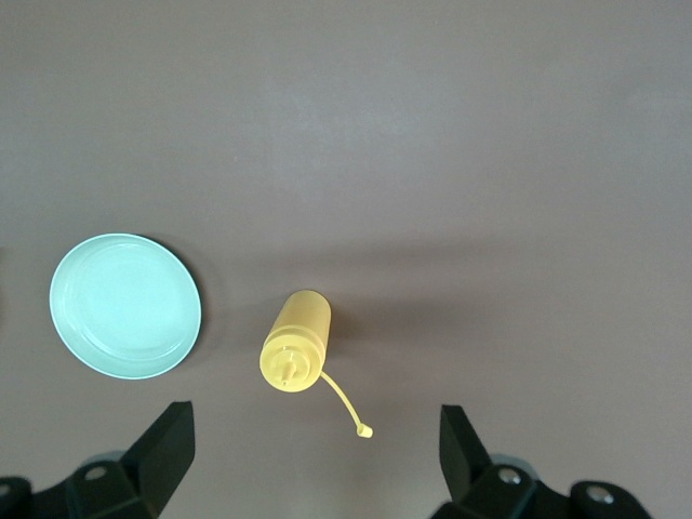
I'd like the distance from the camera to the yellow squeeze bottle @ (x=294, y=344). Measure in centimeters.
40.2 cm
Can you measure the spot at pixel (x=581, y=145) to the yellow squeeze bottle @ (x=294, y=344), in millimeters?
429 mm
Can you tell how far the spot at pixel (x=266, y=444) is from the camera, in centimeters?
60.8 cm
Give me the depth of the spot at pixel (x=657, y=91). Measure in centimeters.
50.9 cm
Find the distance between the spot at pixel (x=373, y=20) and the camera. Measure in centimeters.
49.7 cm
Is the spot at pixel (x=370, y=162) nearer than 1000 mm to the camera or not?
Yes
